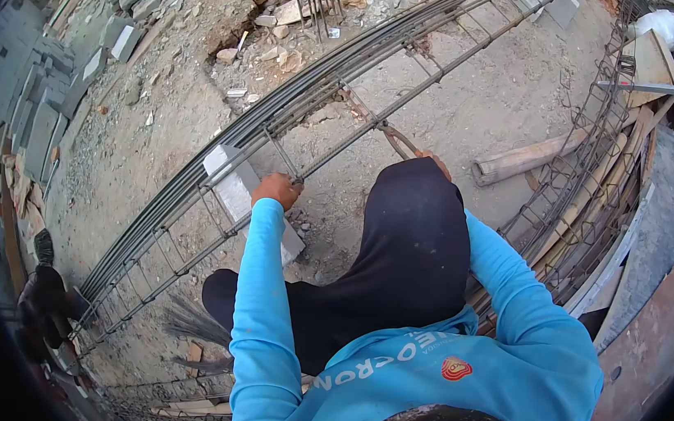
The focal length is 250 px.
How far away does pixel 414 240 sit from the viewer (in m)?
0.28

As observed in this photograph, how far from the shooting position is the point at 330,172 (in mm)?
772

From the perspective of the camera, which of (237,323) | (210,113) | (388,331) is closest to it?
(237,323)

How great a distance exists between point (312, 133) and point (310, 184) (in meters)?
0.16

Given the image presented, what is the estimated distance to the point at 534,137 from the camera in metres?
0.69

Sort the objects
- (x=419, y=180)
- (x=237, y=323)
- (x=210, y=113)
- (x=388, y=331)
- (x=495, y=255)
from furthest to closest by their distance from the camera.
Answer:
(x=210, y=113)
(x=388, y=331)
(x=495, y=255)
(x=237, y=323)
(x=419, y=180)

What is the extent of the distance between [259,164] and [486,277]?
712 mm

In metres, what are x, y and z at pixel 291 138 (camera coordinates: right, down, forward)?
(-0.150, -0.231, 0.784)

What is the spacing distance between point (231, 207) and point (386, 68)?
655mm

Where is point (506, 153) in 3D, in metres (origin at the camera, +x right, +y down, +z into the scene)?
(0.519, -0.151, 0.633)

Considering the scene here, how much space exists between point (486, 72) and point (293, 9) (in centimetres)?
87.0

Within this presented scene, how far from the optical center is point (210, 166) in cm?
58.8

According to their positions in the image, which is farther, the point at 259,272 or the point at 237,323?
the point at 259,272

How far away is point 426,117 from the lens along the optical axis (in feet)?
2.36

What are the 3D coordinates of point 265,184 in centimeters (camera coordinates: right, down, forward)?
(-15.1, -5.2, 52.0)

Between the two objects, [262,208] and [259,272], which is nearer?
[259,272]

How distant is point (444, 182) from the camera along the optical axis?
0.29m

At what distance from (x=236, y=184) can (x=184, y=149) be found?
413 mm

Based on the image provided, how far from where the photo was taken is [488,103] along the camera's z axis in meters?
0.70

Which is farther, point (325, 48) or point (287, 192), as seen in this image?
point (325, 48)

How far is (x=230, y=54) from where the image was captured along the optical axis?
0.82 meters

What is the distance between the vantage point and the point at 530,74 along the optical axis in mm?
680

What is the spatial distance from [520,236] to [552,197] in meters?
0.21
